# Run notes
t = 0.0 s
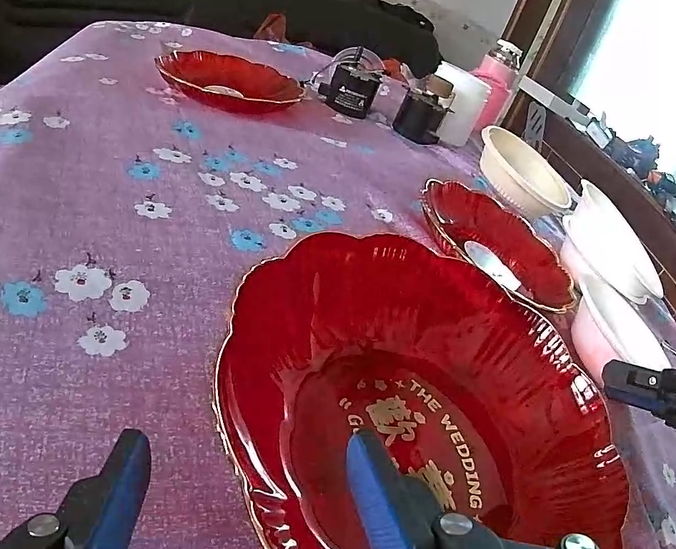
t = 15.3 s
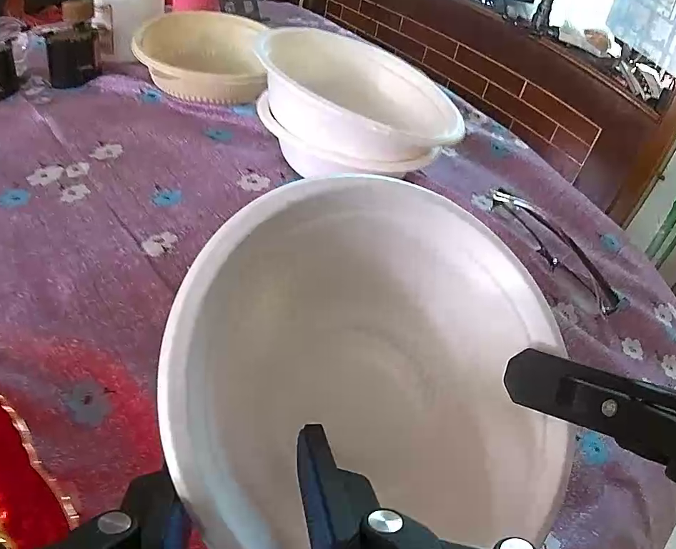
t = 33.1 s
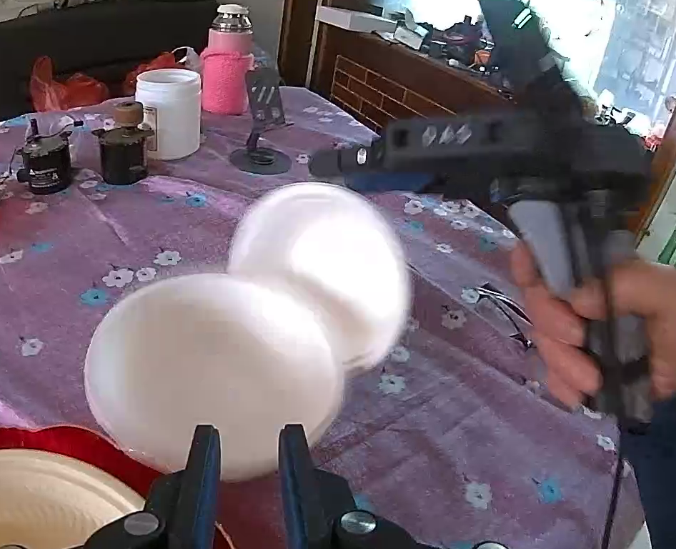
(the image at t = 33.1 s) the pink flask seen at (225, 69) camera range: 62.3cm
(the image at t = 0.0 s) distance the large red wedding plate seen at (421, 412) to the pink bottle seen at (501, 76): 69.7cm
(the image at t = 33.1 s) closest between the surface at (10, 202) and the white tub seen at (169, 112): the surface at (10, 202)
